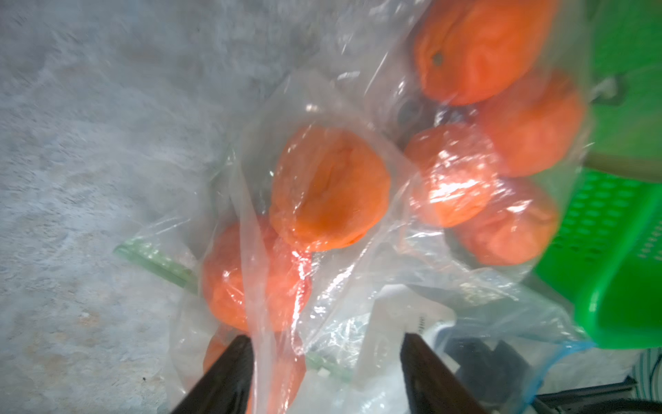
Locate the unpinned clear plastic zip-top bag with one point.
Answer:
(340, 90)

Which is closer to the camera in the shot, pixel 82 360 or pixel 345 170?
pixel 345 170

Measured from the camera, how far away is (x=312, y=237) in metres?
0.14

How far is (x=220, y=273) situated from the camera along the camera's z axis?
150 mm

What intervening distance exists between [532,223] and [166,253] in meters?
0.28

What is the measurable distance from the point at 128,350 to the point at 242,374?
0.588 feet

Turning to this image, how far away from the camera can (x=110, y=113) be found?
141 millimetres

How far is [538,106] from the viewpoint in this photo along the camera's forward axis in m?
0.15

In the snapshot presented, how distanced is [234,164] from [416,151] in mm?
129

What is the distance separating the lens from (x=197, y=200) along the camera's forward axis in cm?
16.8

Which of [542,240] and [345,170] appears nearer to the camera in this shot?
[345,170]

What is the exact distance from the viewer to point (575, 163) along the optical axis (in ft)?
0.55

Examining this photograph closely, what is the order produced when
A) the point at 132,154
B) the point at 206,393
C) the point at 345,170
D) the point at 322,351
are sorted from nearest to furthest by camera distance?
the point at 206,393
the point at 345,170
the point at 132,154
the point at 322,351

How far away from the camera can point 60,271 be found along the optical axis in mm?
160

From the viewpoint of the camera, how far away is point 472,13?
12.6 cm

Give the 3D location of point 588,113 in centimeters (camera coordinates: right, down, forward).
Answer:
(17.8, -6.2, 15.7)

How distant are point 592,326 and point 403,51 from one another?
0.25m

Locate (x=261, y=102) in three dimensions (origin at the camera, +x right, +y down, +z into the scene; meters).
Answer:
(-0.045, -0.070, 0.161)
